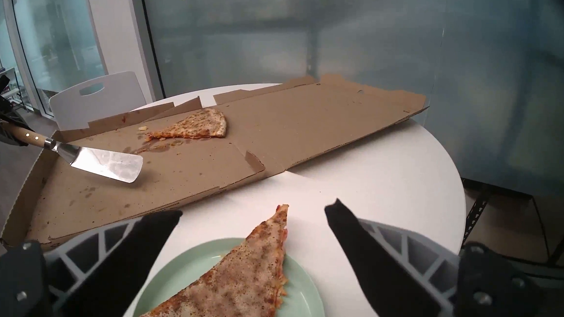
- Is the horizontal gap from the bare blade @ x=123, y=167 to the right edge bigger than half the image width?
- yes
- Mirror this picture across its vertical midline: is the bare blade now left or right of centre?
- right
